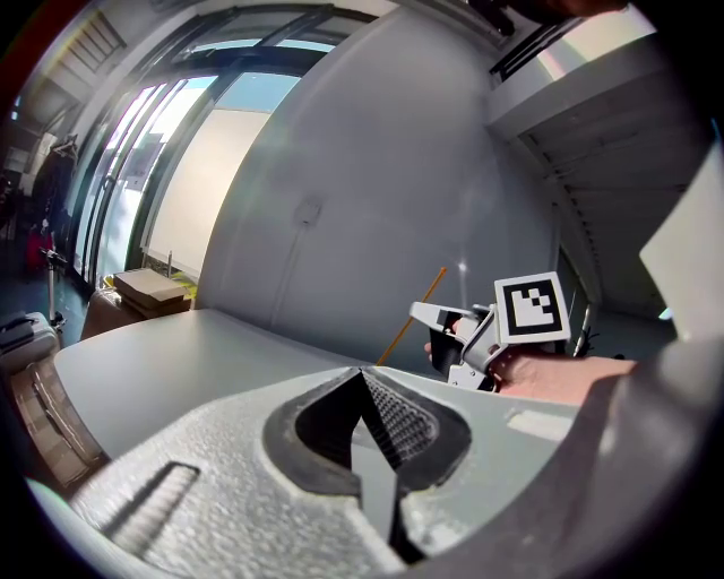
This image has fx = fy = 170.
the spot at (363,323) depth (from camera)	73.9 cm
the spot at (479,356) compared to the spot at (220,317), nearer	the spot at (479,356)
depth of the spot at (275,188)	61.0 cm
camera proximity the spot at (414,313) vs the spot at (353,193)	the spot at (414,313)
estimated depth of the spot at (220,221)	56.3 cm
